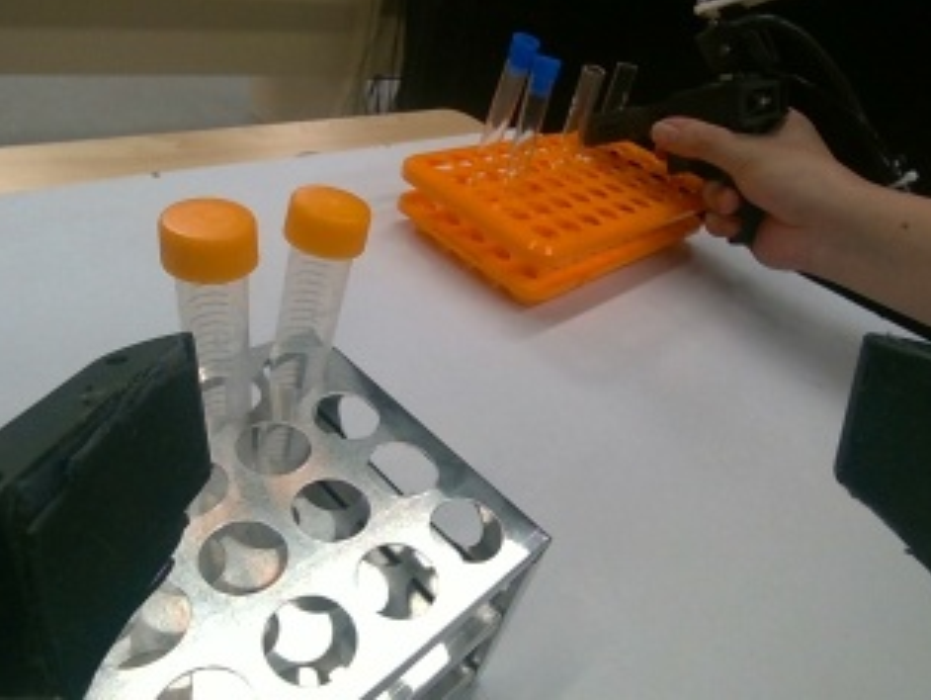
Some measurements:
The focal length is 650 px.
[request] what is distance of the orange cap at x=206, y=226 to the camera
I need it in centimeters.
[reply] About 13.9 centimeters
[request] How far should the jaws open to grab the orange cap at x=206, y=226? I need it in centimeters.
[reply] About 1.9 centimeters
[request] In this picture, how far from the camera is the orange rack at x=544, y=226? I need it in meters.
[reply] About 0.375 meters
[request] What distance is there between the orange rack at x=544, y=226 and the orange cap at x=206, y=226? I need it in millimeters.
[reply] About 263 millimeters
